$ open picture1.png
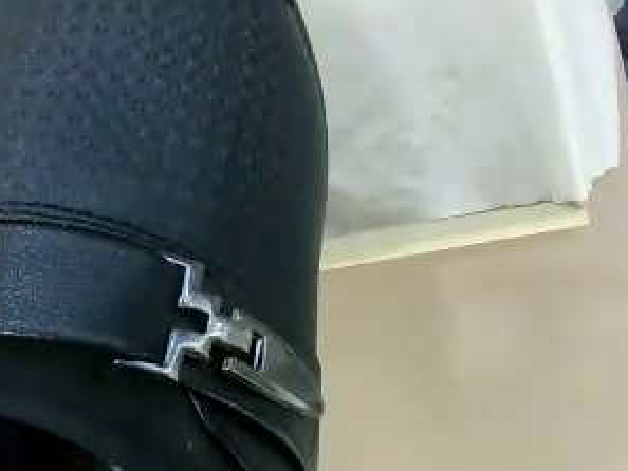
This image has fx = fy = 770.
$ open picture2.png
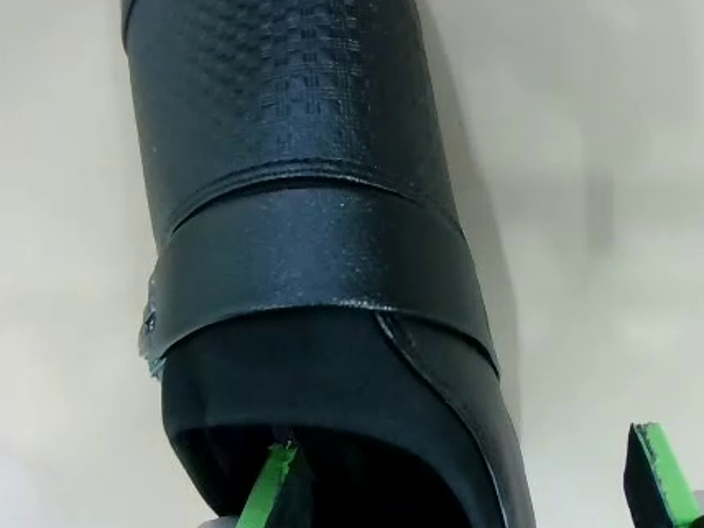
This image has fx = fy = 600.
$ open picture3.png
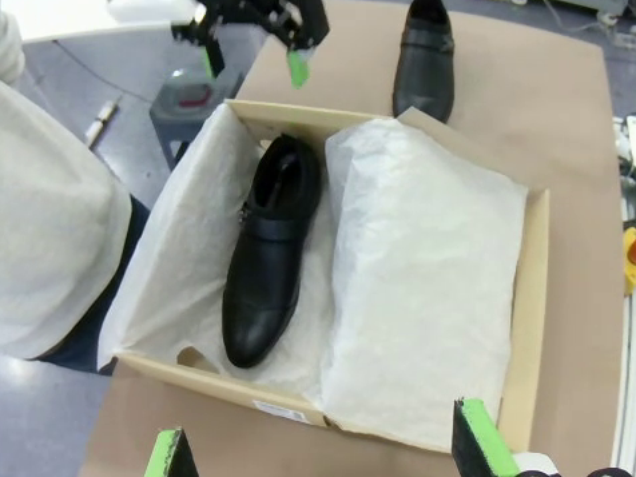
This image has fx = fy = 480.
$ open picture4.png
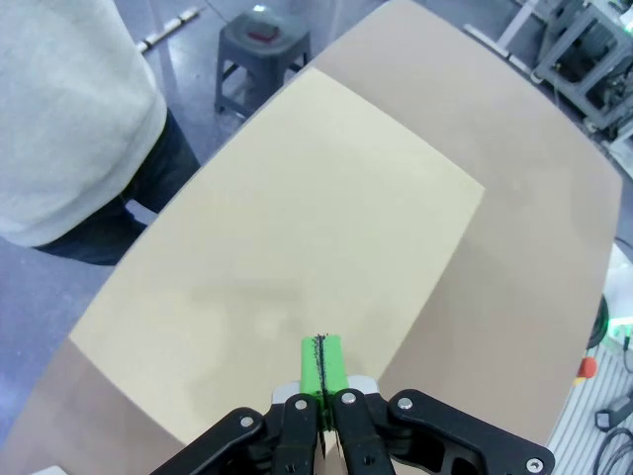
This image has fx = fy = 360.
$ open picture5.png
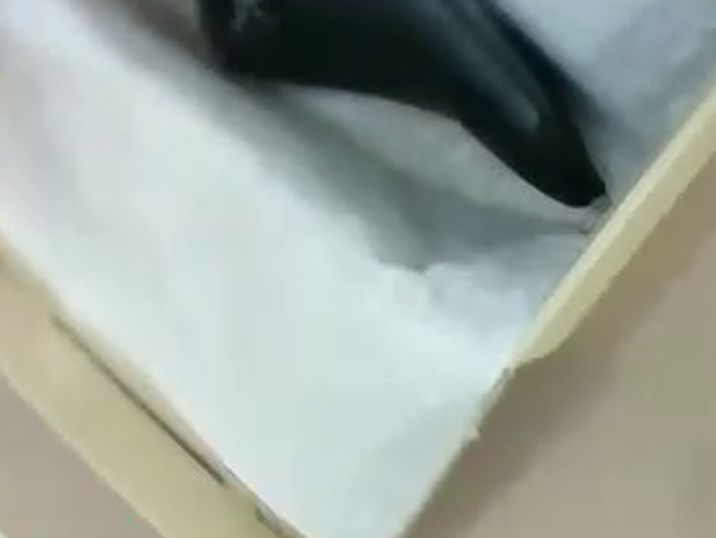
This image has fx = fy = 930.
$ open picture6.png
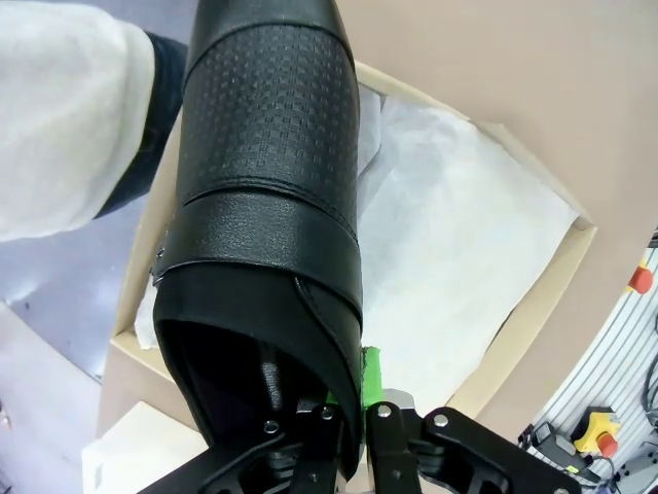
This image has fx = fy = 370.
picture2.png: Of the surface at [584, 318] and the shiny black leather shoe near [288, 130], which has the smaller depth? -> The shiny black leather shoe near [288, 130]
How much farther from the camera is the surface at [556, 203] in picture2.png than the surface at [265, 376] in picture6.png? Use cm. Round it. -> 4 cm
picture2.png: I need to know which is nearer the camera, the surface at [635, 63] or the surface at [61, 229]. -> The surface at [635, 63]
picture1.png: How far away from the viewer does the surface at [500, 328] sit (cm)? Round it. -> 41 cm
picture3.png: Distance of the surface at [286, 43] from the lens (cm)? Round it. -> 39 cm
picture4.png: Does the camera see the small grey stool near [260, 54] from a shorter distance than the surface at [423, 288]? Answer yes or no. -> No
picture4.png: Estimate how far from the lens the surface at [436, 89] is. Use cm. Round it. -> 51 cm
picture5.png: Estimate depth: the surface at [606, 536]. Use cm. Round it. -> 41 cm
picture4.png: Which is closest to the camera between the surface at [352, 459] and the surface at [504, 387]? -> The surface at [352, 459]
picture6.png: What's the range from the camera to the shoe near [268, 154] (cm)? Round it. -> 10 cm
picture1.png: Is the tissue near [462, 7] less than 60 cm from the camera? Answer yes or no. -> Yes
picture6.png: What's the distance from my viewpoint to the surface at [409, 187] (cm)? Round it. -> 27 cm
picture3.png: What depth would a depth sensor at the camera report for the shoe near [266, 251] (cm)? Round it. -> 52 cm
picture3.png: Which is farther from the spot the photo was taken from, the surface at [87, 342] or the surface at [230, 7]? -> The surface at [87, 342]
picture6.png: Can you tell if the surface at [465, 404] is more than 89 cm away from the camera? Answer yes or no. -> No
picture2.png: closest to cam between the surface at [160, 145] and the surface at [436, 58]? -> The surface at [160, 145]
